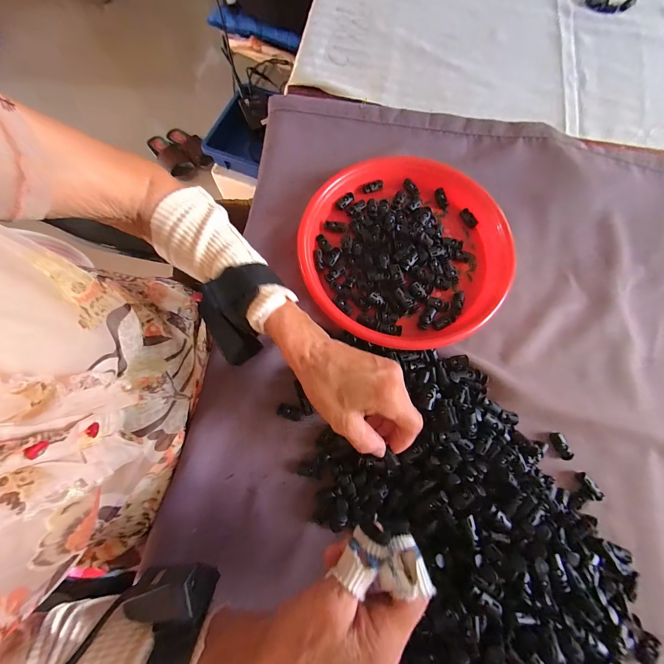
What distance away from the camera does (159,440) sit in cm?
28.3

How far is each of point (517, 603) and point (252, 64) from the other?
1.248 metres

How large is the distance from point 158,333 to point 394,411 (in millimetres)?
241

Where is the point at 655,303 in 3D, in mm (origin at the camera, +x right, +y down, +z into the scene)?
(409, -36, 373)

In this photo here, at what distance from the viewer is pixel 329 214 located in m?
0.394

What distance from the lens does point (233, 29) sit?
2.725 ft

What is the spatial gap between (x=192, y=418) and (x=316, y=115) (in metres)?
0.459

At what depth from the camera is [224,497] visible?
1.015 ft

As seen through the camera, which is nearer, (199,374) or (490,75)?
(199,374)

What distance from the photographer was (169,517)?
297mm

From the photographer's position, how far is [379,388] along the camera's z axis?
0.716 feet

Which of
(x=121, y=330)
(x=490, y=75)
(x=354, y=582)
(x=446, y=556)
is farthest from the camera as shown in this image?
(x=490, y=75)

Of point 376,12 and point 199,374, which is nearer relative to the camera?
point 199,374

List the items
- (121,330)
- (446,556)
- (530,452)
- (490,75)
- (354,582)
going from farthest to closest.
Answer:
(490,75)
(530,452)
(446,556)
(121,330)
(354,582)

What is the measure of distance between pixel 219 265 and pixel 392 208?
0.250 metres

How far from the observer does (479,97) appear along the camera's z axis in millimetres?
464

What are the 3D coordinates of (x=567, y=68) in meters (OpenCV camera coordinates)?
(0.378, -0.422, 0.472)

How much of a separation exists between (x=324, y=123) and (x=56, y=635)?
0.625 m

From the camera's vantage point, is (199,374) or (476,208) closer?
(199,374)

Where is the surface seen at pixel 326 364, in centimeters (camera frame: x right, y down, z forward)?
(-0.5, 2.5, 22.6)

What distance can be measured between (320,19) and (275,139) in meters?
0.270

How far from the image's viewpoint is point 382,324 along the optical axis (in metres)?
0.350

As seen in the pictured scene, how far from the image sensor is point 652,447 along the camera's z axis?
31.5 centimetres
